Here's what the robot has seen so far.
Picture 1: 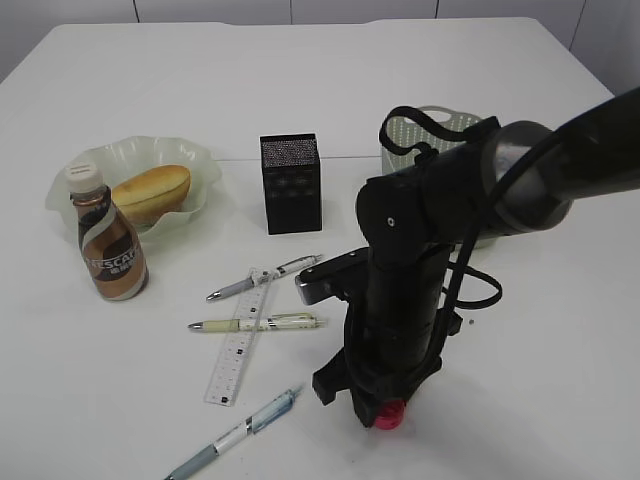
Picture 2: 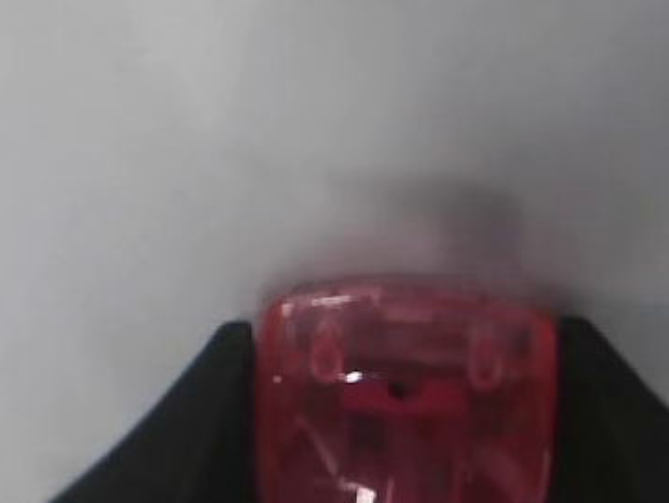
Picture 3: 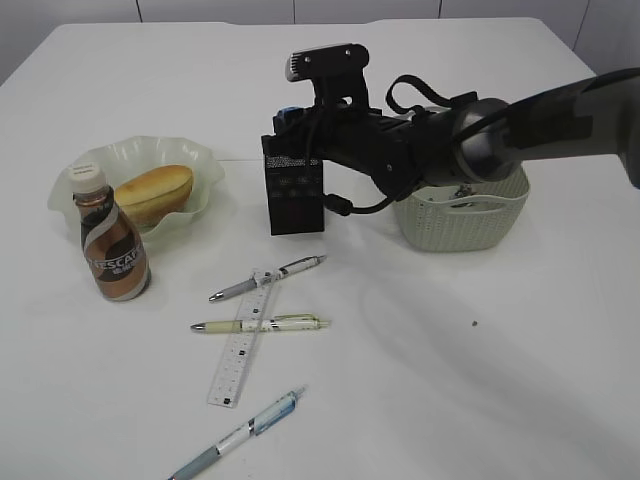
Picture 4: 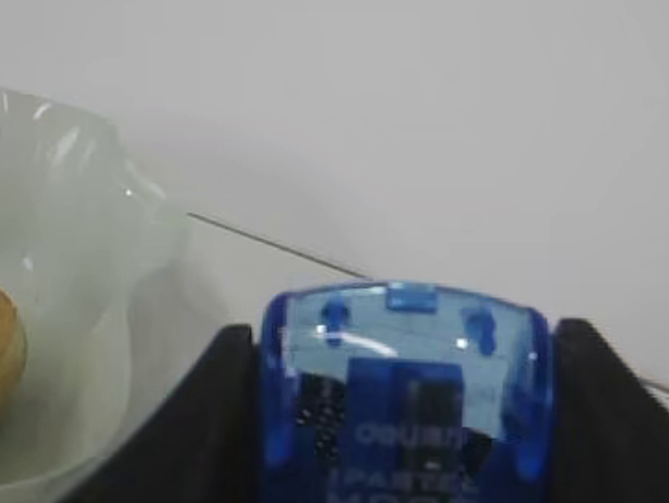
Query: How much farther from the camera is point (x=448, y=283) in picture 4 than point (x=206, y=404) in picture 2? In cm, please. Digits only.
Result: 23.3
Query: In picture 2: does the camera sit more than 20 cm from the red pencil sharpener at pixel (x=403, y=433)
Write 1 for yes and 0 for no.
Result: 0
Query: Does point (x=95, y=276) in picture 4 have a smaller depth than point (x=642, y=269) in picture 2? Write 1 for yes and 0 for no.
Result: 0
